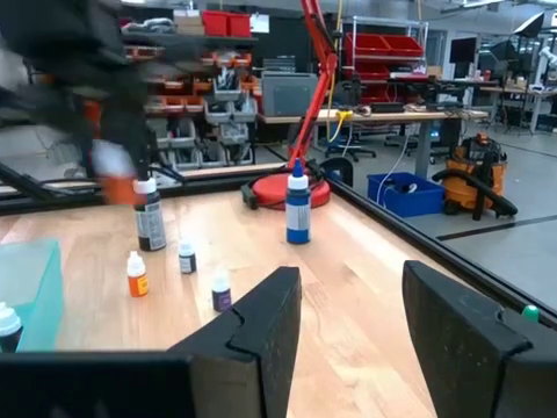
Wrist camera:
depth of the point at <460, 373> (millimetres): 69
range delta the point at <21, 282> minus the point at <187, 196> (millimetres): -328
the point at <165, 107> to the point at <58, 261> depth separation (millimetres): 1903
